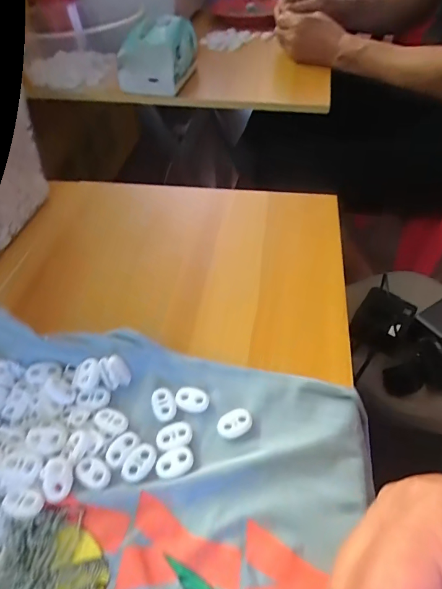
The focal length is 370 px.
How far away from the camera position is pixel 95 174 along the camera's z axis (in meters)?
1.343

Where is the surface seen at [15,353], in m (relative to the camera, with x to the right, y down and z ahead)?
(-0.143, 0.041, 0.261)

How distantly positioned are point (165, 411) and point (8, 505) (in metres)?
0.097

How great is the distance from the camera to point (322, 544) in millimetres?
196

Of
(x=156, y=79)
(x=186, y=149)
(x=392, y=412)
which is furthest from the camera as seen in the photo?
(x=186, y=149)

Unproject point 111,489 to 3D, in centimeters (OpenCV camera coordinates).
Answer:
(-6.3, 11.2, 21.4)

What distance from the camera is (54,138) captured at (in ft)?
3.983

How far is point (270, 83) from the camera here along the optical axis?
79.9cm

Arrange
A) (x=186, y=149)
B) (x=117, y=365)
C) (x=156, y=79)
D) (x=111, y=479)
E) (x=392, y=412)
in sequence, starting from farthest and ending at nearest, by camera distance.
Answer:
1. (x=186, y=149)
2. (x=156, y=79)
3. (x=392, y=412)
4. (x=117, y=365)
5. (x=111, y=479)

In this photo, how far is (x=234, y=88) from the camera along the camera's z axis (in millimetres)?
855

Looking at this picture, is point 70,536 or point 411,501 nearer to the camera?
point 411,501

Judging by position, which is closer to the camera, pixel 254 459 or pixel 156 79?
pixel 254 459

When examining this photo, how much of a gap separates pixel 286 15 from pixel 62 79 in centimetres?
42.8

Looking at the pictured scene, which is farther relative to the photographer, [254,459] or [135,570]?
[254,459]

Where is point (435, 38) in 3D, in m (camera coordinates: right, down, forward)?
(0.475, -0.568, 0.827)

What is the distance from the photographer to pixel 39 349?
10.20 inches

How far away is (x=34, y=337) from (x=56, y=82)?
60.2 centimetres

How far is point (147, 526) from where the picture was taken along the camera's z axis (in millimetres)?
202

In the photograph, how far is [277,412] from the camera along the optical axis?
241 millimetres

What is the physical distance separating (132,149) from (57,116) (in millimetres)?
248

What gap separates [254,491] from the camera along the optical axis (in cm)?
21.1

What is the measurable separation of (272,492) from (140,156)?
1298mm

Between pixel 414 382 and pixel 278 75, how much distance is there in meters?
0.648
